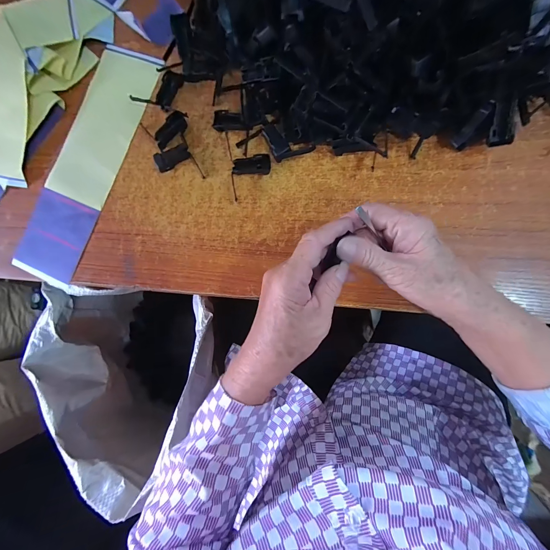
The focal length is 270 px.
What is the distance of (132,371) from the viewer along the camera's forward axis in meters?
0.652

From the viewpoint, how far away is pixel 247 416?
0.219 metres

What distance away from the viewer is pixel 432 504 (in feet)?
0.652

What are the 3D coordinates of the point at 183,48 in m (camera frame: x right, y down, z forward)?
(-0.112, -0.279, 0.326)

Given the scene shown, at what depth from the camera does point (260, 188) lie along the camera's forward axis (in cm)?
32.6

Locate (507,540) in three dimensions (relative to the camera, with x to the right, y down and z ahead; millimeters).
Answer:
(164, 188, 188)

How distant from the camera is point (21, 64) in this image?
0.336 metres

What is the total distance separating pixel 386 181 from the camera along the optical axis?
30.5 centimetres

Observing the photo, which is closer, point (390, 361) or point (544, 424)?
point (544, 424)

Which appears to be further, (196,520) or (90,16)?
(90,16)

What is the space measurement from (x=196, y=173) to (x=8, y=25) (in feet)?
1.045

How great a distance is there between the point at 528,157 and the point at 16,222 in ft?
2.091

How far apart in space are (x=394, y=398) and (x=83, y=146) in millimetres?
515

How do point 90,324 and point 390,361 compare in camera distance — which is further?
point 90,324

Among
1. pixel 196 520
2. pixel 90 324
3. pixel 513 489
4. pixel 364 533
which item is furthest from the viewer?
pixel 90 324

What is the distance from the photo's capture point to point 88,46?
362 mm

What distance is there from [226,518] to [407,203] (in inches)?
14.26

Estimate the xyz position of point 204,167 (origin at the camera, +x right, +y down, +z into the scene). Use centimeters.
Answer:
(-8.9, -13.6, 33.7)

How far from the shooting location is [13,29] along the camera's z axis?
34.7cm

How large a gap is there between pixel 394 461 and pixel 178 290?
298mm

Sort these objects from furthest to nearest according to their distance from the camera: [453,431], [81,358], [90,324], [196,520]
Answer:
[90,324] > [81,358] > [453,431] > [196,520]

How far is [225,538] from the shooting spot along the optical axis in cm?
24.6

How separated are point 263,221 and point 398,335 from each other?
0.933ft
